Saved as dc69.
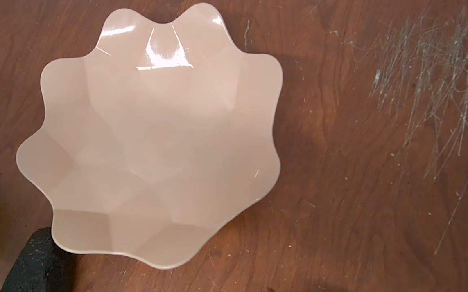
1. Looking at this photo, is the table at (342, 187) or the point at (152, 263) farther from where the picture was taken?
table at (342, 187)
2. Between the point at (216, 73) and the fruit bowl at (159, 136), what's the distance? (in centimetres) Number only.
8.8
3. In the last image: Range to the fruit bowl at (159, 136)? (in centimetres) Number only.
30.3
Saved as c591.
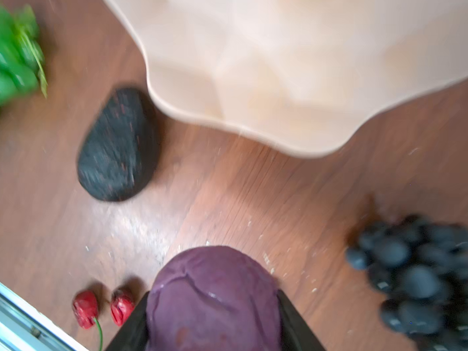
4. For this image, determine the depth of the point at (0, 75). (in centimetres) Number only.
17.5
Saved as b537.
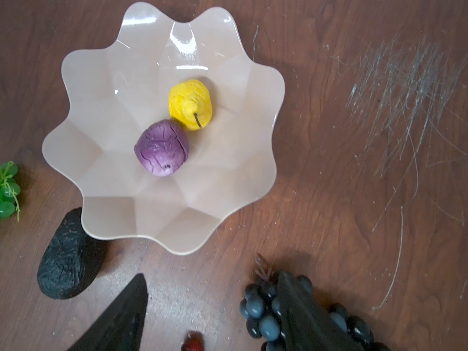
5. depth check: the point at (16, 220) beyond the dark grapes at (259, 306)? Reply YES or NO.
YES
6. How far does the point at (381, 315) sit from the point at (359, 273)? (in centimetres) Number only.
4.6
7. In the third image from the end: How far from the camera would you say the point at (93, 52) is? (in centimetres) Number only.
28.8
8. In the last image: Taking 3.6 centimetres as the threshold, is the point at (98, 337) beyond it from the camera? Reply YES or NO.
YES
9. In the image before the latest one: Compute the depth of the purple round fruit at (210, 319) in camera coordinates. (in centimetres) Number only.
6.9
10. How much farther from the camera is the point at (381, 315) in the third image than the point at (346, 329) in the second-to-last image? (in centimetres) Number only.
3.9
